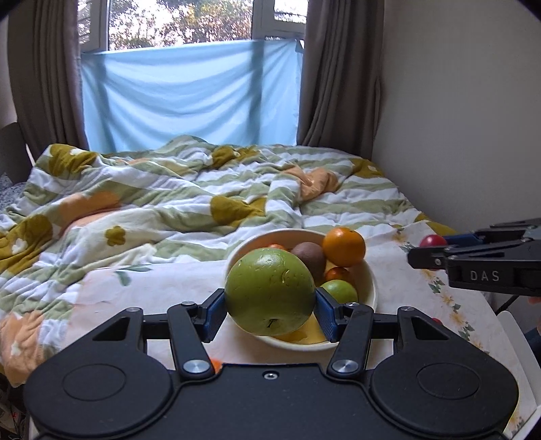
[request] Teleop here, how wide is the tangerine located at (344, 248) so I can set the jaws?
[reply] ~6 cm
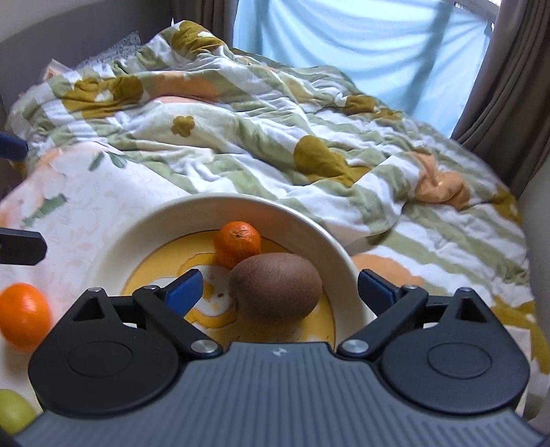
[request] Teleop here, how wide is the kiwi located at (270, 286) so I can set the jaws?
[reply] ~6 cm
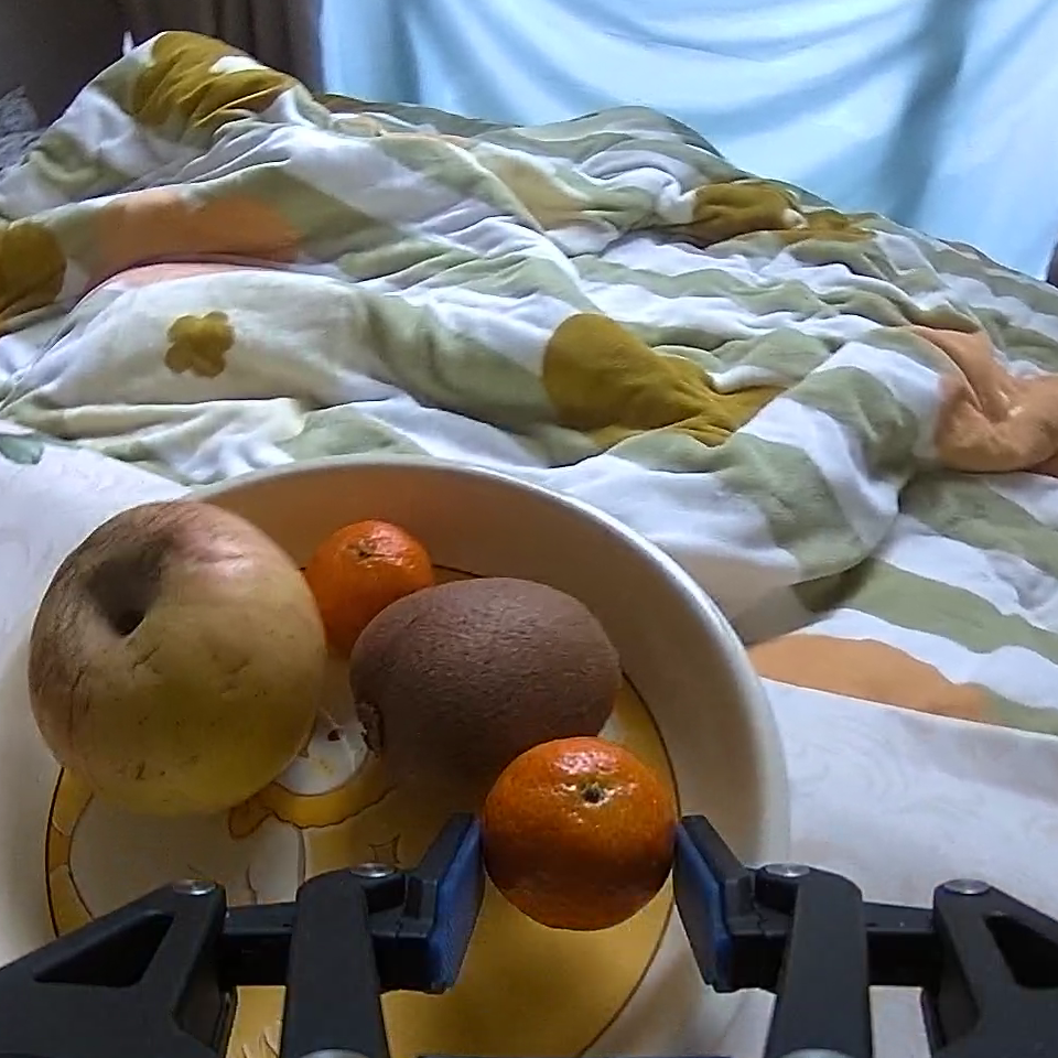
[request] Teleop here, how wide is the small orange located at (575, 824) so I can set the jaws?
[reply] ~3 cm
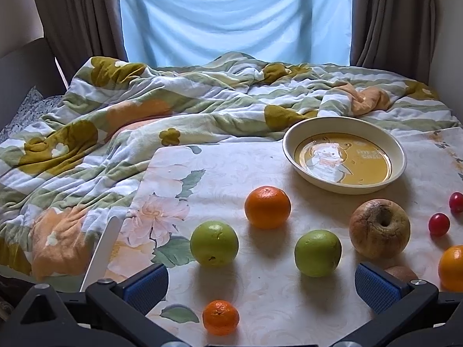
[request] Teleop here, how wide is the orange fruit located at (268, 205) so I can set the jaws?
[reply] ~6 cm
